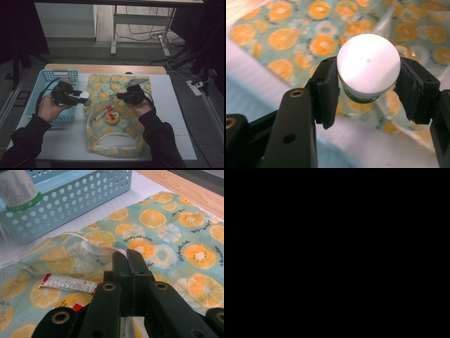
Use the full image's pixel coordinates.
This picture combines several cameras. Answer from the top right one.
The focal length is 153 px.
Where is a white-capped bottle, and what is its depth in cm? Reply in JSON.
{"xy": [368, 68], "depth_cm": 8.7}
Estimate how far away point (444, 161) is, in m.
0.066
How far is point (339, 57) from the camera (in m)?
0.090
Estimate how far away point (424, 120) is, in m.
0.086
